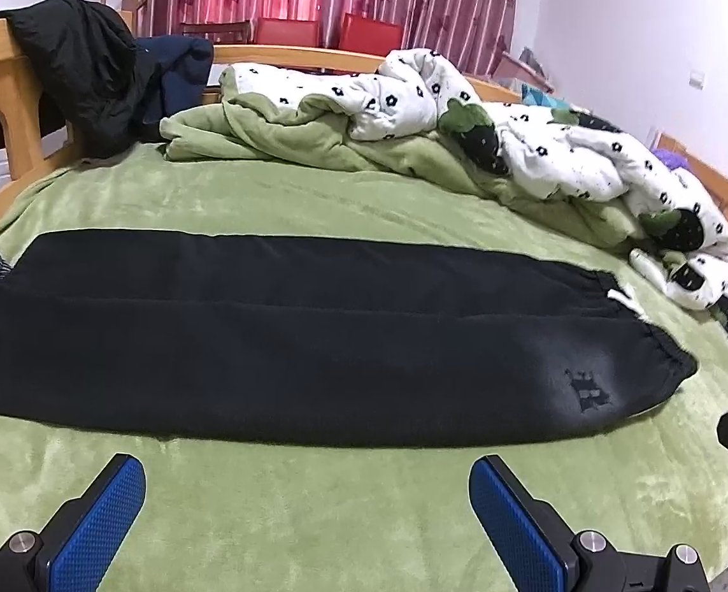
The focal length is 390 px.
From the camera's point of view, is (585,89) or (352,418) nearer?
(352,418)

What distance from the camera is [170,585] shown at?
0.548 ft

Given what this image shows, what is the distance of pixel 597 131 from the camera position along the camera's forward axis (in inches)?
28.94

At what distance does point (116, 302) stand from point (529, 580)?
1.268 ft

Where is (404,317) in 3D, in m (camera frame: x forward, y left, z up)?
(0.387, -0.040, -0.021)

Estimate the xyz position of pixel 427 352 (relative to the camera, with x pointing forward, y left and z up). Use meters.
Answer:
(0.359, -0.060, -0.051)

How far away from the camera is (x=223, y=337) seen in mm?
326

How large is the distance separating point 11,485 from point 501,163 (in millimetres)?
958

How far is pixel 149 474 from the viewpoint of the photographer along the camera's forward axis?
226mm

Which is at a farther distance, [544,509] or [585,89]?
[585,89]

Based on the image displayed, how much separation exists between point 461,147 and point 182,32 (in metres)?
1.97

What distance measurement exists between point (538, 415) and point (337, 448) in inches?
7.69

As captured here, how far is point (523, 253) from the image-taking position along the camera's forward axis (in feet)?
2.16

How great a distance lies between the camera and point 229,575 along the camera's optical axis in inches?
7.27

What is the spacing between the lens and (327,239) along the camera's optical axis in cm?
53.0

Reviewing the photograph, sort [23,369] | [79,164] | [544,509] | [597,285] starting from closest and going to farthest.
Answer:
[544,509], [23,369], [597,285], [79,164]

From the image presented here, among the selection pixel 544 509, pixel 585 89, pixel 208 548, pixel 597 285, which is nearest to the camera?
pixel 544 509

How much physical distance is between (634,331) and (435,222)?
37.6cm

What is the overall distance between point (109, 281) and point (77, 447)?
21.1 cm

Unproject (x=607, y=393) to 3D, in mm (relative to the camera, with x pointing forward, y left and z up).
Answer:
(380, -285, -99)

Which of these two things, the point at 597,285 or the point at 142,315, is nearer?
the point at 142,315

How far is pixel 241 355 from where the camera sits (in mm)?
316

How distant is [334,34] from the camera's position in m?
1.92
